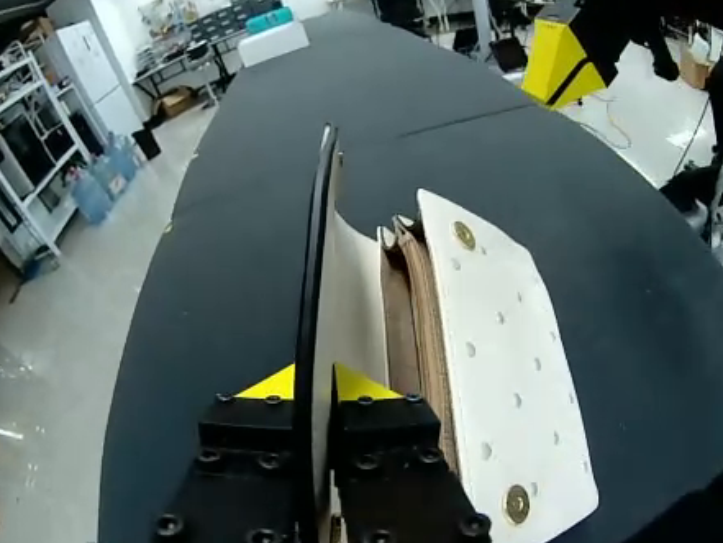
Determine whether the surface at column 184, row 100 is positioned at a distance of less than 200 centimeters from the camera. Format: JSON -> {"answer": false}
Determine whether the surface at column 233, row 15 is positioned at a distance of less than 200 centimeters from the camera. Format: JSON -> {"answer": false}
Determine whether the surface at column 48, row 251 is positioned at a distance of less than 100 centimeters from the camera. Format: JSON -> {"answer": false}
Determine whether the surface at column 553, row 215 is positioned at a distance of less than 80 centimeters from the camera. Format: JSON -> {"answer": true}
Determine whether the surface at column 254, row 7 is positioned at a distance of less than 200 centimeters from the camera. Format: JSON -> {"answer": false}
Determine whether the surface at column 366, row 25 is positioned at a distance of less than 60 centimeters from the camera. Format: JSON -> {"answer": false}
